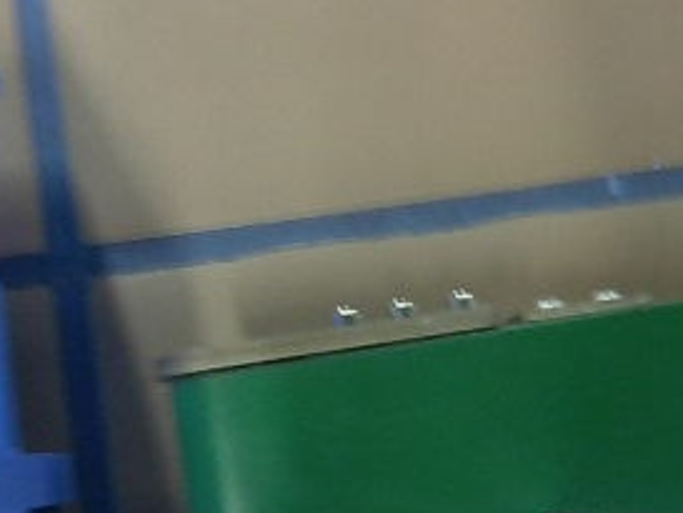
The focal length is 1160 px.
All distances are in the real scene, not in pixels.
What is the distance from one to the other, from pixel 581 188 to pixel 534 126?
0.094 feet

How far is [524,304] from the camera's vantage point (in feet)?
1.16

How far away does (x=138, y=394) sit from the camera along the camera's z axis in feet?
1.15

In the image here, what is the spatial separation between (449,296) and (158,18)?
0.420 feet

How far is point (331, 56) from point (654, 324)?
0.15 metres

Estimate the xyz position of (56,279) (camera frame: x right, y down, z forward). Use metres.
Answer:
(-0.085, 0.007, 0.354)

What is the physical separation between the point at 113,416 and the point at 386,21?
0.497 ft

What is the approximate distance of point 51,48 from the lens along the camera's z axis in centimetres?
37.1

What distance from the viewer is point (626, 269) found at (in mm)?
358

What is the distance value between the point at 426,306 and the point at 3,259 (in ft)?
0.42

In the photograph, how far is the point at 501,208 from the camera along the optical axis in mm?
358

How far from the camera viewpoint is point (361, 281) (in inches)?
14.04

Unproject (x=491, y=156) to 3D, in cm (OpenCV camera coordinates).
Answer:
(4.8, -3.2, 37.0)

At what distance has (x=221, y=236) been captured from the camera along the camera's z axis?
360 mm

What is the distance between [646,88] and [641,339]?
4.71 inches

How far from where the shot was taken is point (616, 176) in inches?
14.19

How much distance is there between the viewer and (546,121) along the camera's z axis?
37.3cm

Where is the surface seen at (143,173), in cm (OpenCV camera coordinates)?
(-6.0, -2.5, 36.3)
